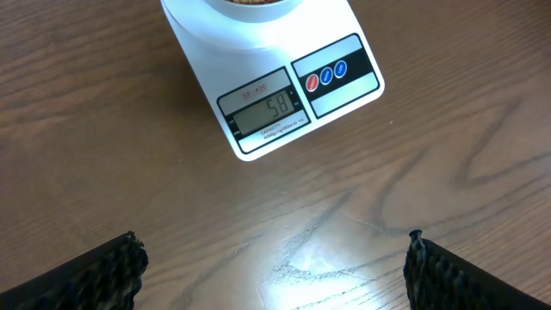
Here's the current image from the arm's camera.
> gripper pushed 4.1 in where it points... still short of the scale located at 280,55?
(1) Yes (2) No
1
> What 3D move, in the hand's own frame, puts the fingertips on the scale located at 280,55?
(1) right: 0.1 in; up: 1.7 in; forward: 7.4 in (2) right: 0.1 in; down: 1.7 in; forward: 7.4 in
1
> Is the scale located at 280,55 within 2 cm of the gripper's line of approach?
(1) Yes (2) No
2
